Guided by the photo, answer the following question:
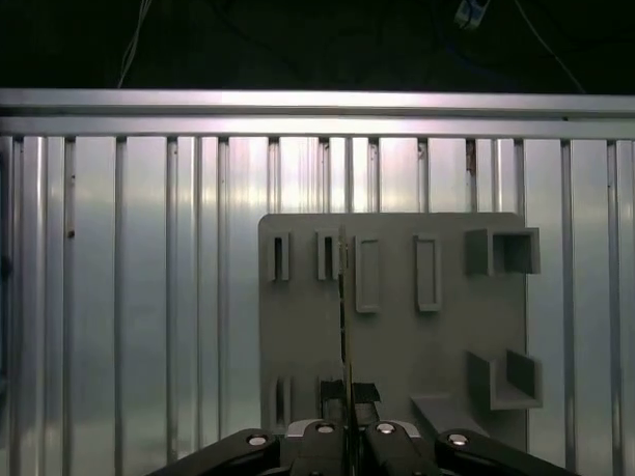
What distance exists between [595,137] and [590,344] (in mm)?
170

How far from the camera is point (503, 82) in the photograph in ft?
3.818

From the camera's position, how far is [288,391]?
0.305 m

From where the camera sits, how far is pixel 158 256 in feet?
1.050

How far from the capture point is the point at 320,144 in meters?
0.331

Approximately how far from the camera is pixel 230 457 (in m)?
0.097

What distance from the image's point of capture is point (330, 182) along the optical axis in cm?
32.7

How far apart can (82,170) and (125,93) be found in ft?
0.225

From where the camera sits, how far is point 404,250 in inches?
12.44

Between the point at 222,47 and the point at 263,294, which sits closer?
the point at 263,294

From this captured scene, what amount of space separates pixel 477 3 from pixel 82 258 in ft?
4.161

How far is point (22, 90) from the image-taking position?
12.42 inches

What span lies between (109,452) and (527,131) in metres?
0.418

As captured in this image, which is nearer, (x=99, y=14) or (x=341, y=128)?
(x=341, y=128)

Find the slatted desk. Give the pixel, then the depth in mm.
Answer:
(114, 297), 319 mm

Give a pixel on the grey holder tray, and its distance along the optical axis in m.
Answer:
(446, 338), 0.316 m

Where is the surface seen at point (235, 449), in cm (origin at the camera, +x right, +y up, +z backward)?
(-2.0, -5.2, -10.1)

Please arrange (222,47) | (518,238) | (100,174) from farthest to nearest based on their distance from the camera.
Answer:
(222,47) > (100,174) > (518,238)

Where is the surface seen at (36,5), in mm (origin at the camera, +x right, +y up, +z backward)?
(-781, 647, -1142)
